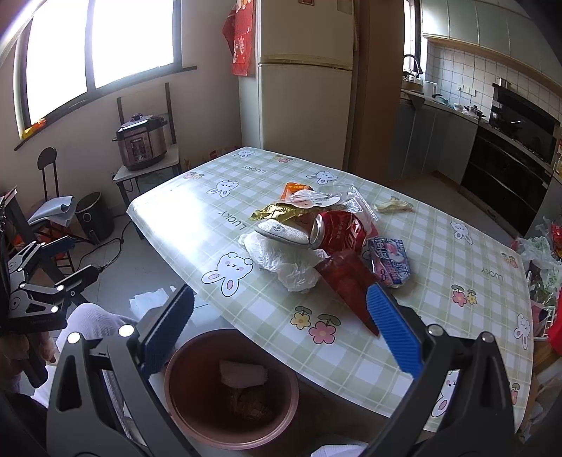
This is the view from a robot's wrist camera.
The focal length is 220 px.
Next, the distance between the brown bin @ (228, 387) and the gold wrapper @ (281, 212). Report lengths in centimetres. About 47.6 cm apart.
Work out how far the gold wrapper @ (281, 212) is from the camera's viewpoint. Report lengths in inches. It's roughly 16.4 in from the lens.
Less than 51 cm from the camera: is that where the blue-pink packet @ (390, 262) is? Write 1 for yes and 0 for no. 1
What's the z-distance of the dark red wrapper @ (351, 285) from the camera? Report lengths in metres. 0.307 m, roughly.
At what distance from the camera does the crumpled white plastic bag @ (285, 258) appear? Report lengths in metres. Estimated at 0.323 m.
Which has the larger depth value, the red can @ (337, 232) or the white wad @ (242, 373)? The white wad sits farther back.
